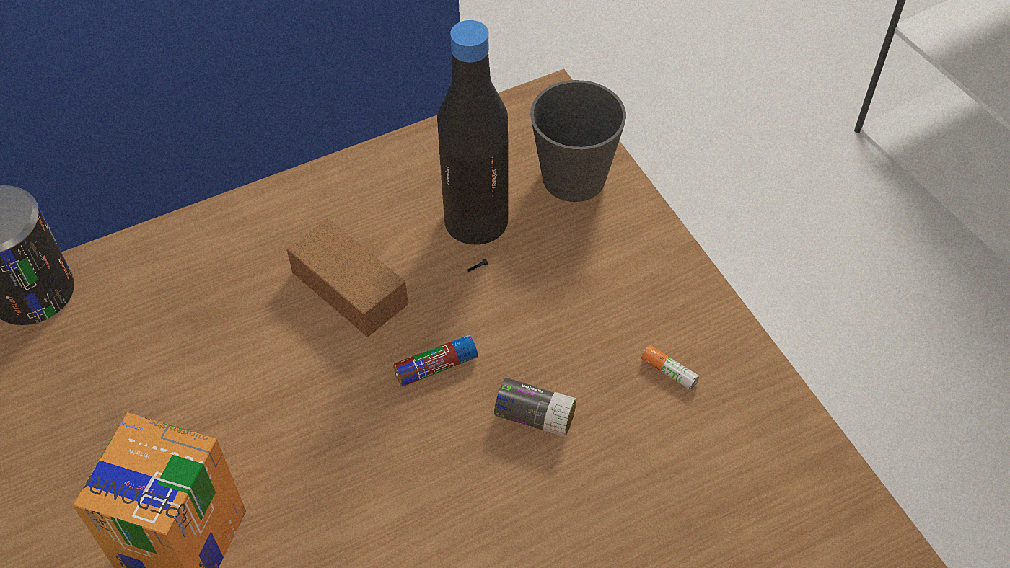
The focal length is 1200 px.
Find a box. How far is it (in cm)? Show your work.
Location: (348, 277)
Opposite edges: (302, 237), (393, 315)
Apparent size = √((393 − 302)² + (315 − 237)²) = 120 px
Physical size ≈ 10.8 cm
Depth = focal length × physical size ÷ apparent size = 1200 × 10.8 ÷ 120 = 108.0 cm
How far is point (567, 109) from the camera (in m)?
1.129
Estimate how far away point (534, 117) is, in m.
1.092
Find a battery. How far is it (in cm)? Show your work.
Location: (670, 367)
Opposite edges: (644, 351), (696, 383)
Apparent size = √((696 − 644)² + (383 − 351)²) = 61 px
Physical size ≈ 5.2 cm
Depth = focal length × physical size ÷ apparent size = 1200 × 5.2 ÷ 61 = 102.3 cm
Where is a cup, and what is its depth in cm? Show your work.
Location: (576, 126)
Opposite edges: (551, 194), (589, 81)
Apparent size = √((589 − 551)² + (194 − 81)²) = 119 px
Physical size ≈ 11.0 cm
Depth = focal length × physical size ÷ apparent size = 1200 × 11.0 ÷ 119 = 110.9 cm
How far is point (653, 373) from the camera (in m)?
1.024
